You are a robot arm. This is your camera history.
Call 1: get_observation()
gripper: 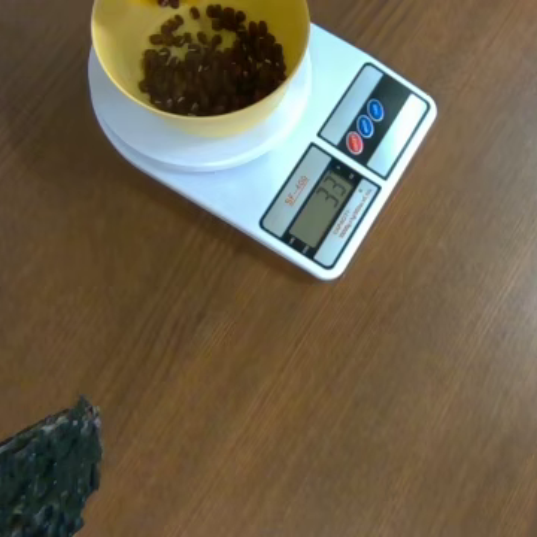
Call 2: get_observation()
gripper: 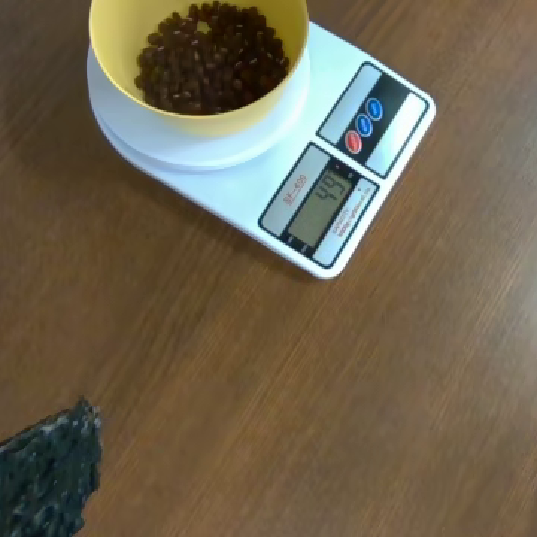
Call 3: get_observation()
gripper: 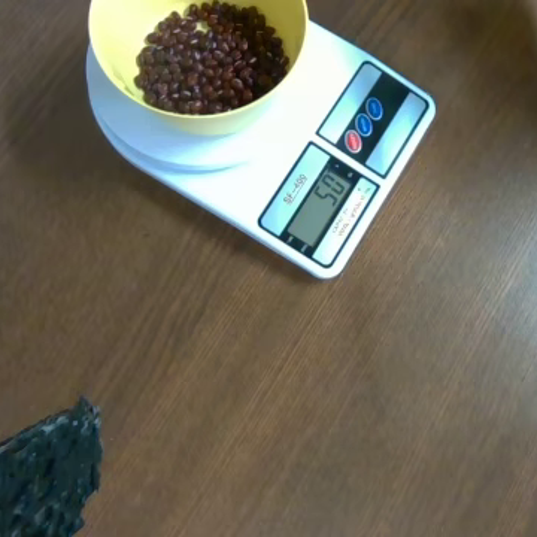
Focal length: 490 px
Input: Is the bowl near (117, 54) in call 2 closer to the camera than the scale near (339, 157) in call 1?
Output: Yes
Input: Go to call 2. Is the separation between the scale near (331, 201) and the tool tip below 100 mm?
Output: No
